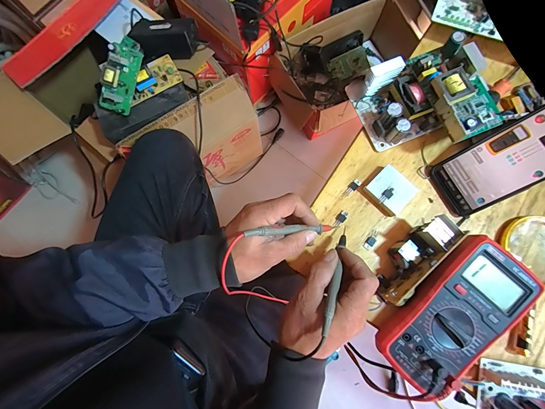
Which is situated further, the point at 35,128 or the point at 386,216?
the point at 35,128

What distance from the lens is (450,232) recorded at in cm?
33.4

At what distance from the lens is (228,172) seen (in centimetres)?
93.9

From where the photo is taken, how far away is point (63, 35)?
2.494 ft

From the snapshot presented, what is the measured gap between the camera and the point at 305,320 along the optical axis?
306mm

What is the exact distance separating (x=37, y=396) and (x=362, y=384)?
0.87 m

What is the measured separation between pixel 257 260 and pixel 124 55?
524 mm

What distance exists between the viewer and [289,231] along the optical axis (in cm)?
32.9

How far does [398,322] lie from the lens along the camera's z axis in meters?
0.34

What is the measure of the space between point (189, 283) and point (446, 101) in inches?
14.29

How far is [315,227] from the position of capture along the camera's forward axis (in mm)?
352

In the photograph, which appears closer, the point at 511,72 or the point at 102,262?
the point at 102,262

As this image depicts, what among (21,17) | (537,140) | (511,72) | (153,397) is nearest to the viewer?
(153,397)

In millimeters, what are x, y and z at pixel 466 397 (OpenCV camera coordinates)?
(467, 466, 700)

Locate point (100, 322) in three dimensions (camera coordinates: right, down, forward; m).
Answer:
(-0.172, 0.118, 0.291)

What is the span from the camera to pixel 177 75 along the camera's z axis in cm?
63.2

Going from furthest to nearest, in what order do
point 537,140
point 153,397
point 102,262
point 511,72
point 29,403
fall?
point 511,72, point 537,140, point 102,262, point 153,397, point 29,403

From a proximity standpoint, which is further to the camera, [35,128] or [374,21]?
[374,21]

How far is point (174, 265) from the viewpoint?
31.2 centimetres

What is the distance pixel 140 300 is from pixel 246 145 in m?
0.60

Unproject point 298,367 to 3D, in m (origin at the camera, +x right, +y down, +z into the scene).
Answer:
(0.028, 0.173, 0.309)

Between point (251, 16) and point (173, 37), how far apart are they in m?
0.21

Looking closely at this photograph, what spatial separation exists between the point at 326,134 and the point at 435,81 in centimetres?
64.0
